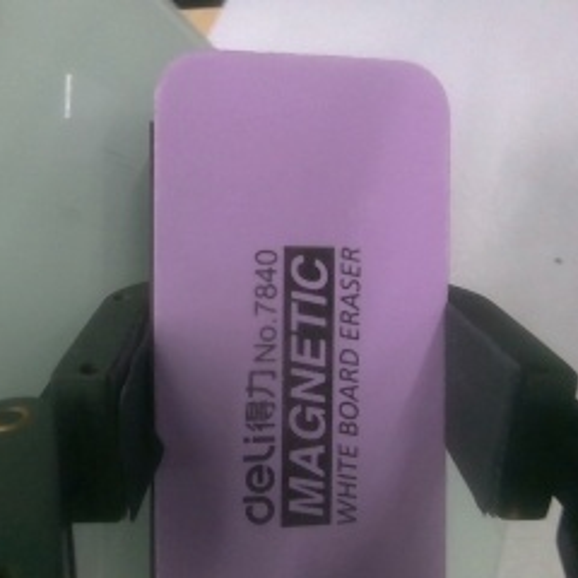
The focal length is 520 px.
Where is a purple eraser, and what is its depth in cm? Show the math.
Location: (302, 138)
Opposite edges: (155, 315), (441, 315)
Size in the image = 441 − 155 = 286 px
Actual size ≈ 4.9 cm
Distance = focal length × actual size ÷ size in the image = 520 × 4.9 ÷ 286 = 8.9 cm
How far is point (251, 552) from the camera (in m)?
0.086
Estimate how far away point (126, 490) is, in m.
0.073
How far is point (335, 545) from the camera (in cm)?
8.7
